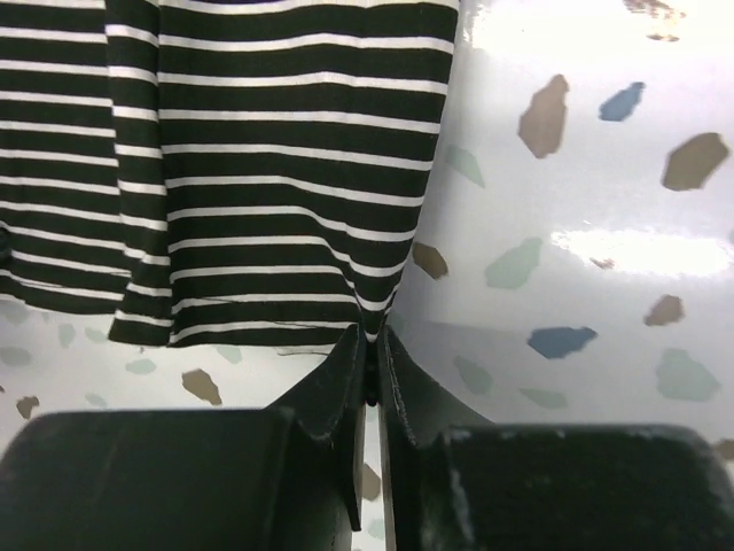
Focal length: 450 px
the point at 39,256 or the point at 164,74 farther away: The point at 39,256
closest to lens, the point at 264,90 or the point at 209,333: The point at 264,90
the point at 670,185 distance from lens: 11.9 cm
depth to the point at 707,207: 11.8 cm
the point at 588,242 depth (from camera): 12.9 cm
